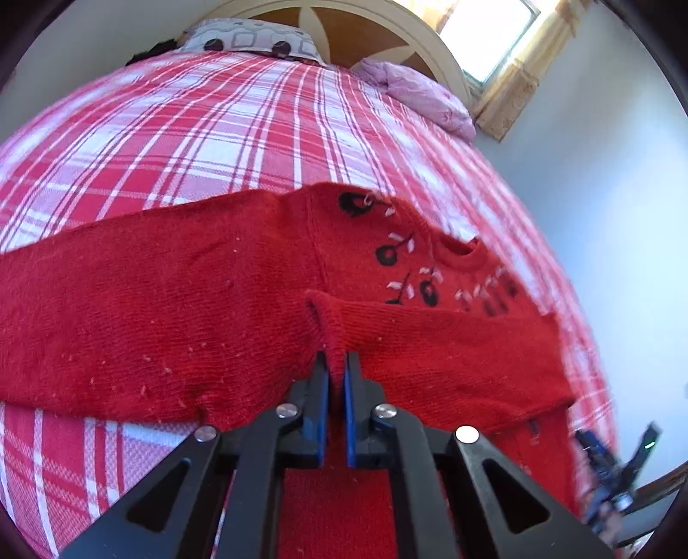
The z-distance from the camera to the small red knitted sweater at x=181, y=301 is 0.13 meters.
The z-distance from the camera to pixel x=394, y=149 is 0.43 meters.
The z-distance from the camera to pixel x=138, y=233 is 0.14 meters.
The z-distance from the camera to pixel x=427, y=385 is 0.14 meters.
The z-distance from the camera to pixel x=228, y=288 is 0.14 meters.
